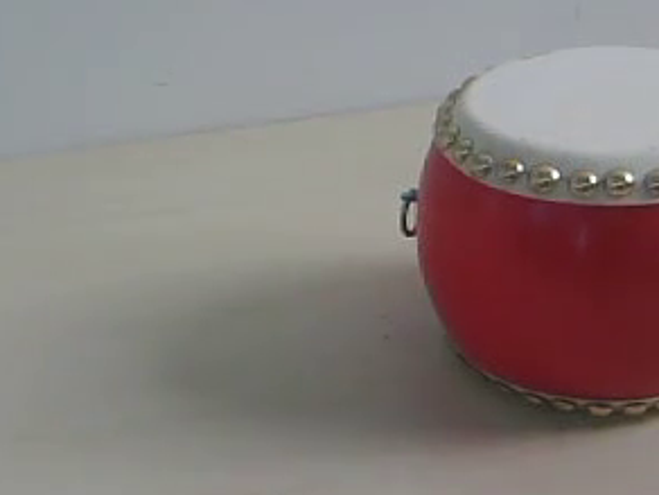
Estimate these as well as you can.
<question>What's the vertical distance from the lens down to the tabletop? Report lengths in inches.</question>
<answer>The camera is at 10.8 in.</answer>
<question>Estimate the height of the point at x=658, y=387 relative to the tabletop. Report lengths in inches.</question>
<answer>It's 0.8 in up.</answer>
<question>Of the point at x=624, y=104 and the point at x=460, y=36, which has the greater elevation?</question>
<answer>It's the point at x=624, y=104.</answer>
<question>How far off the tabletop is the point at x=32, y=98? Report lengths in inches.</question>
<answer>Its height is 1.3 in.</answer>
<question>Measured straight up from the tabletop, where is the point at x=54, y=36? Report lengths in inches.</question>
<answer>It's 2.7 in up.</answer>
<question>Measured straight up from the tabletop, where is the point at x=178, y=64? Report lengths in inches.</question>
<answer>Its height is 1.7 in.</answer>
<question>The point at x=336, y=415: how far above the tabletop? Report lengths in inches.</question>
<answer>Its height is 0.0 in.</answer>
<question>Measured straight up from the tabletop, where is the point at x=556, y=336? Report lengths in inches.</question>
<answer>It's 1.7 in up.</answer>
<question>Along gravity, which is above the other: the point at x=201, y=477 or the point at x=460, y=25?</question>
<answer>It's the point at x=460, y=25.</answer>
